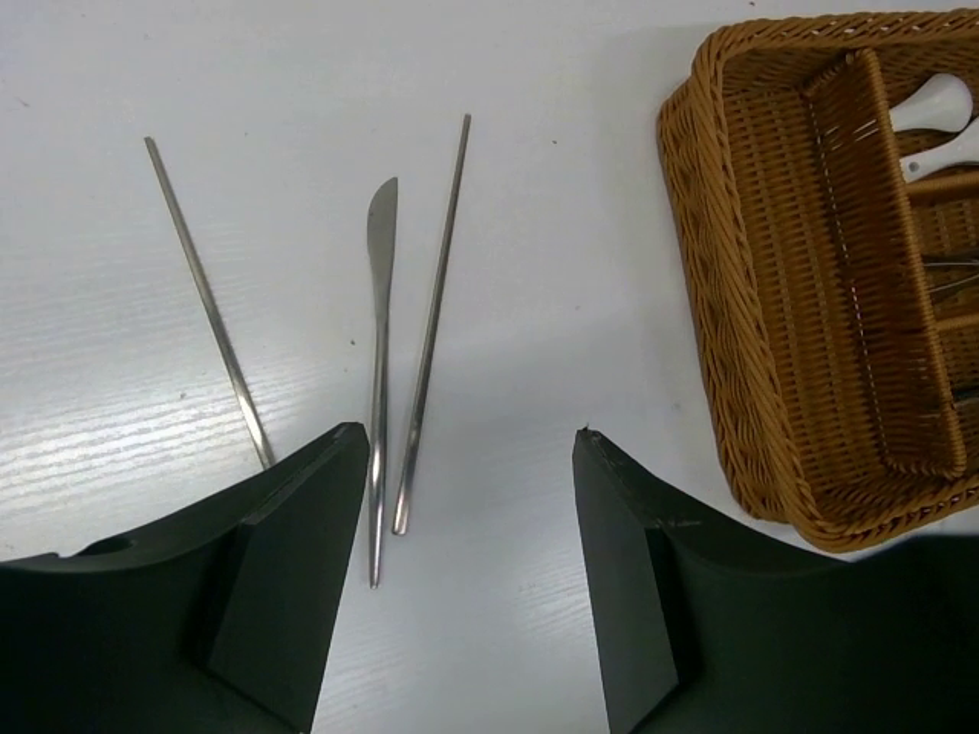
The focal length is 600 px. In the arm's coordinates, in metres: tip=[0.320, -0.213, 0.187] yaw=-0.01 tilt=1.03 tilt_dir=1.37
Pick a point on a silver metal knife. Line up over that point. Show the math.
Silver metal knife: at (380, 306)
Where the gripper would land: (380, 441)
Error right in the picture ≈ -0.003 m
Error up in the picture ≈ 0.071 m
Picture right, in the arm's axes = (cos(yaw), sin(yaw)) = (cos(-0.01), sin(-0.01)) = (1.000, -0.010)
Picture up, in the arm's axes = (-sin(yaw), cos(yaw)) = (0.010, 1.000)
Move = error right * picture right + error up * picture up = -0.003 * (1.000, -0.010) + 0.071 * (0.010, 1.000) = (-0.002, 0.071) m
Target = tip + move = (0.320, -0.213) + (-0.002, 0.071) = (0.318, -0.142) m
Distance to move = sqrt((-0.002)^2 + 0.071^2) = 0.071 m
Lined up already (within 0.02 m)? 0.071 >= 0.02, so no
